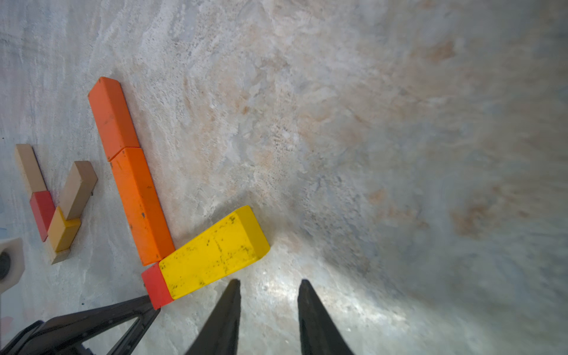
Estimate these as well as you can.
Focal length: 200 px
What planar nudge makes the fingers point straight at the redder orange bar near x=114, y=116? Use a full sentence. Lining the jaws up with the redder orange bar near x=114, y=116 requires a translation of 13.0 centimeters left and 5.7 centimeters up.
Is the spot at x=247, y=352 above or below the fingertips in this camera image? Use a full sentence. In the camera image, the spot at x=247, y=352 is below the fingertips.
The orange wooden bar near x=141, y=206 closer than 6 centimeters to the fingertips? No.
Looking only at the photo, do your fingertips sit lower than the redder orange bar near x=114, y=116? Yes.
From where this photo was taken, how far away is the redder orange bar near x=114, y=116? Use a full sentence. Measured from the camera, the redder orange bar near x=114, y=116 is 16.3 centimeters away.
